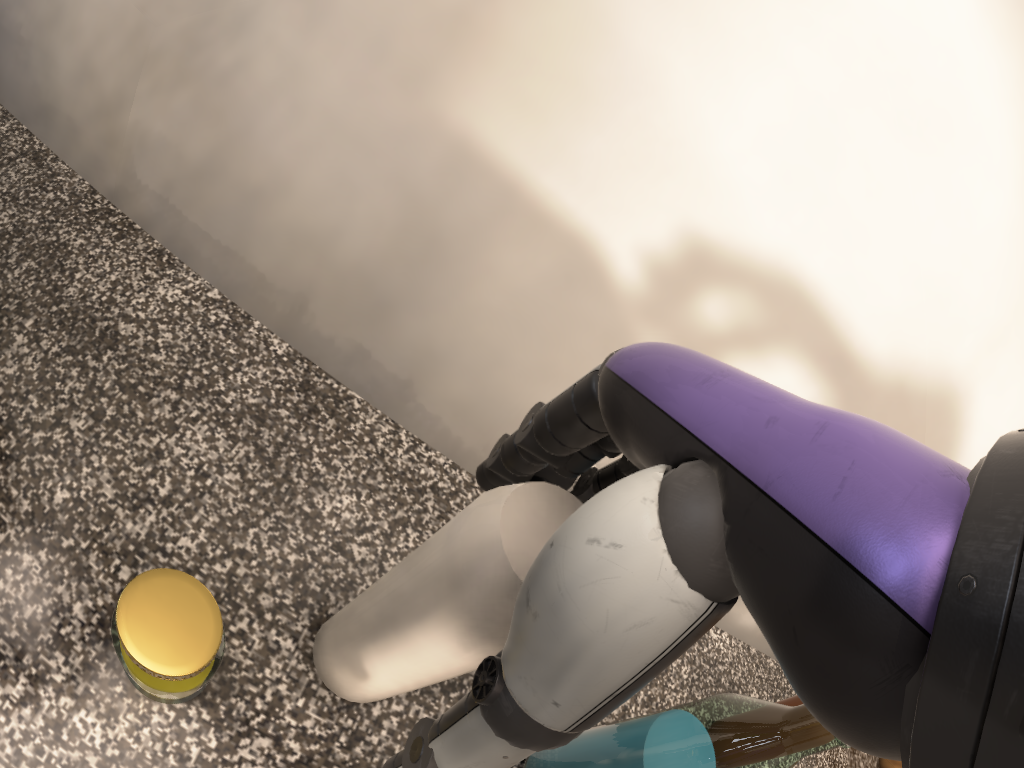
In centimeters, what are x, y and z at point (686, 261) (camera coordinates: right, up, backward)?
(16.8, 11.8, -47.9)

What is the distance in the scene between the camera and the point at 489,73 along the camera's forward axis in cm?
41.8

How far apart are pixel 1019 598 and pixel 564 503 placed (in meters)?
0.209

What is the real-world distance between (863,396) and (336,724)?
0.614 m

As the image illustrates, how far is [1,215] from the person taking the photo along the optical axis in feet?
1.204

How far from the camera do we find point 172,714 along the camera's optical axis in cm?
26.5

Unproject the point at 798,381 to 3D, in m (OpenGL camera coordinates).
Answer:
(0.313, 0.003, -0.520)

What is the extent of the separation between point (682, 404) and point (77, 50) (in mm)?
867

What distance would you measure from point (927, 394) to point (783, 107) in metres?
0.370

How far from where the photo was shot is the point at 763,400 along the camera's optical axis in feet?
0.406

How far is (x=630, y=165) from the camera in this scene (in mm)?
440

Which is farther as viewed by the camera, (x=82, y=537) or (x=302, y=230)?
(x=302, y=230)

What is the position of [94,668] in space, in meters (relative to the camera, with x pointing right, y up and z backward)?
(-0.290, -0.198, -0.247)

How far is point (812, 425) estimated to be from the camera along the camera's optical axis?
0.104 meters

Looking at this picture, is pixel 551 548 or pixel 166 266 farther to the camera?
pixel 166 266

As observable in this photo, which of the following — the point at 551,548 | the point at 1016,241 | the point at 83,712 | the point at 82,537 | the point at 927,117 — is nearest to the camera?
the point at 551,548

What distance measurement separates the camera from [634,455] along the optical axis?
0.590 feet

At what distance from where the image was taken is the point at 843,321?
0.467 metres

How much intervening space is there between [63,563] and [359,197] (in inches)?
17.45

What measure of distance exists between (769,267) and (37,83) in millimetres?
1057

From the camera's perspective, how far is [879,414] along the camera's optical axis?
51.4cm

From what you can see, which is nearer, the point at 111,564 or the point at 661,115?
the point at 111,564

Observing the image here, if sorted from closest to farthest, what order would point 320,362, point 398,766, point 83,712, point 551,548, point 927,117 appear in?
point 551,548, point 398,766, point 83,712, point 927,117, point 320,362
